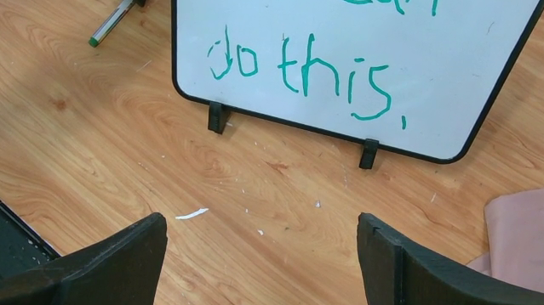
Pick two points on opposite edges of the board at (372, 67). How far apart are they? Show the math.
True span ~ 30.3 cm
Endpoints: (173, 67), (511, 67)
Span in the image = 511 - 173 = 338 px
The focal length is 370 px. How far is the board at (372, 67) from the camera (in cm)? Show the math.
Distance from the camera = focal length * true span / span in the image = 370 * 30.3 / 338 = 33.2 cm
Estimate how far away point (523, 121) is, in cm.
39.5
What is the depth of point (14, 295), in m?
0.067
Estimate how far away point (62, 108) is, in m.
0.415
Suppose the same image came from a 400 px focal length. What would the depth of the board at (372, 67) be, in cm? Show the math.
Distance from the camera = focal length * true span / span in the image = 400 * 30.3 / 338 = 35.9 cm
